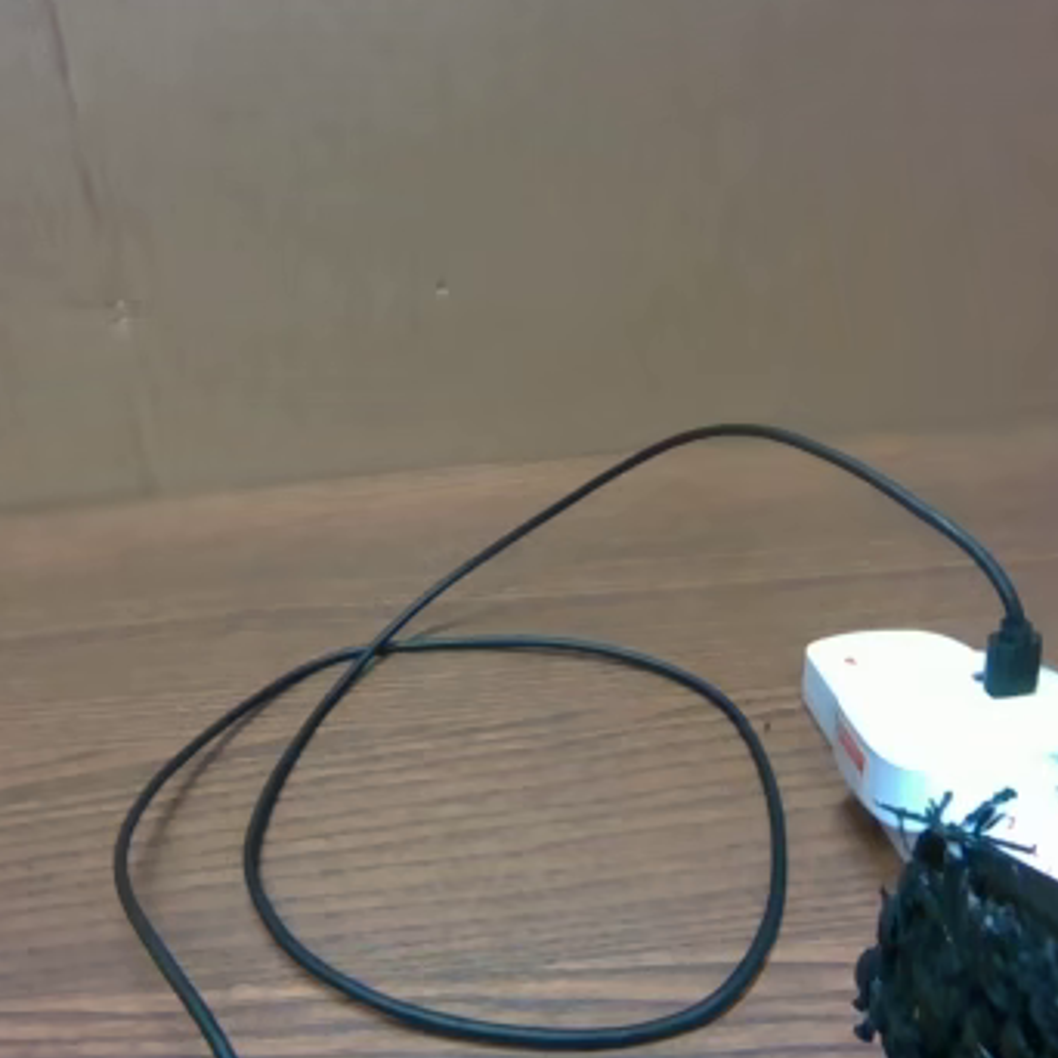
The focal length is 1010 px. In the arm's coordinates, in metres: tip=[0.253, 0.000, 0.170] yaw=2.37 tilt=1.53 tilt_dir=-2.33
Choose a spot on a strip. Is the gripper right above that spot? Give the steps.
Strip: at (966, 731)
Going straight down, the gripper lands: below the image
Error right in the image ≈ 0.149 m
Error up in the image ≈ 0.166 m
Image right, in the arm's axes = (cos(yaw), sin(yaw)) = (cos(2.37), sin(2.37)) = (-0.717, 0.697)
Image up, in the arm's axes = (-sin(yaw), cos(yaw)) = (-0.697, -0.717)
Move = error right × image right + error up × image up = 0.149 × (-0.717, 0.697) + 0.166 × (-0.697, -0.717) = (-0.223, -0.015) m
Goal = tip + move = (0.253, 0.000) + (-0.223, -0.015) = (0.030, -0.015) m
Length of the move = √((-0.223)² + (-0.015)²) = 0.224 m
Lined up (within 0.02 m)? 0.224 ≥ 0.02, so no
